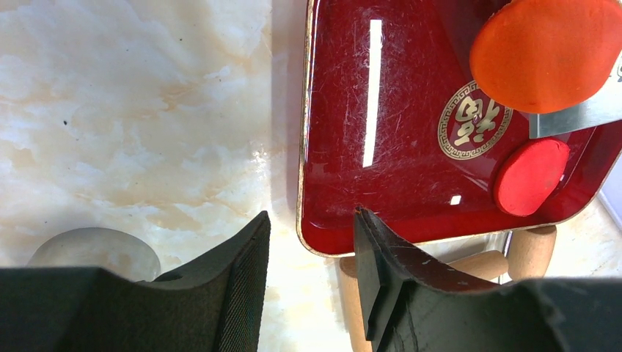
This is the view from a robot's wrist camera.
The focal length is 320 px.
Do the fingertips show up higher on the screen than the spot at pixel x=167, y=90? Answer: No
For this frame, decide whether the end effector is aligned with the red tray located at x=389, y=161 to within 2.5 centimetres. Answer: No
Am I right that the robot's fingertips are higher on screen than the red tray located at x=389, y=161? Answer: No
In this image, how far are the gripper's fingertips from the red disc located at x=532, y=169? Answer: 0.180 metres
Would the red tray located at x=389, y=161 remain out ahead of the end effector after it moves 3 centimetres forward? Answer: Yes
